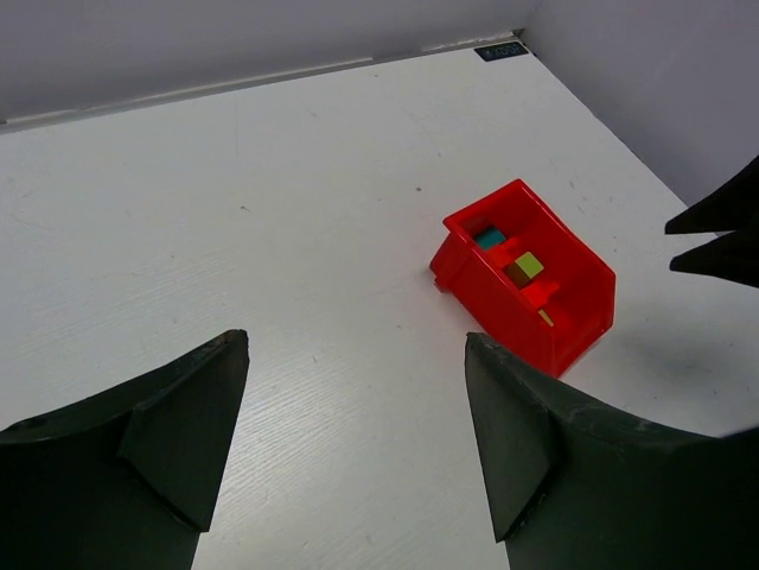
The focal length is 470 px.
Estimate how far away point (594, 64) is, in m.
0.763
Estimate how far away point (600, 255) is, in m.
0.580
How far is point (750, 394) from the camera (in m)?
0.527
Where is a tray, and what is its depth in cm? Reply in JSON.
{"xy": [581, 321], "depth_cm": 49.2}
